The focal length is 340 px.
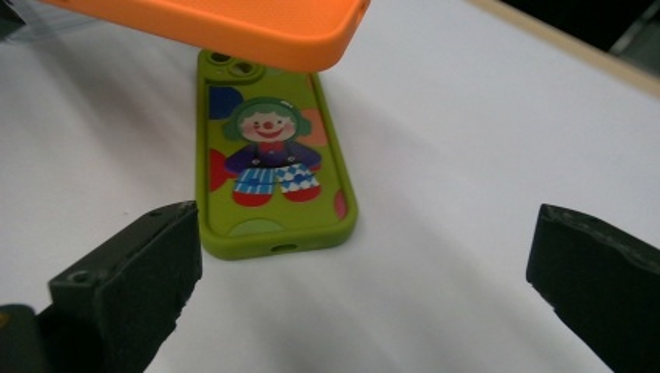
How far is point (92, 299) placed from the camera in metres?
0.052

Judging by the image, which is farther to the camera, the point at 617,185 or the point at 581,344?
the point at 617,185

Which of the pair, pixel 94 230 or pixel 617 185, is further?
pixel 617 185

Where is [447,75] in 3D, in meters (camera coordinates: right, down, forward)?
(0.091, -0.087, 0.262)

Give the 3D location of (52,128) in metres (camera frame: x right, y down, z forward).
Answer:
(-0.152, -0.032, 0.184)

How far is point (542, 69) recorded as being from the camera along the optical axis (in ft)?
0.937

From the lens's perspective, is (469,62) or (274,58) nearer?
(274,58)

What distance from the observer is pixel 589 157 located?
0.225m

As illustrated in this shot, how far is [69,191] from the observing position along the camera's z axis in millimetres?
163

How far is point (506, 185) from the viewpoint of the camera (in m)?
0.201

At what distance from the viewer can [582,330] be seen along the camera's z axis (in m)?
0.073

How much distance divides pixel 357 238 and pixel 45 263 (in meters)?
0.136

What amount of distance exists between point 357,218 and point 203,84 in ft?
0.405

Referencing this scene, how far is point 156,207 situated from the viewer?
164 mm

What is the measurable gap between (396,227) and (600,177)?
147 millimetres

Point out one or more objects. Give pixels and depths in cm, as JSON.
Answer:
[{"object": "green phone case", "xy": [268, 176], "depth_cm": 16.9}]

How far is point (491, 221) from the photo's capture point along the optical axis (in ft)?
0.604

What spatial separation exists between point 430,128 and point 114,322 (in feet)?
0.673
